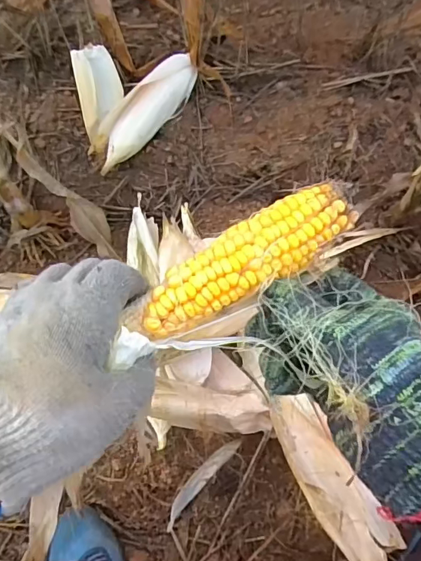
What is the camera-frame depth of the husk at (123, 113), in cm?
86.6
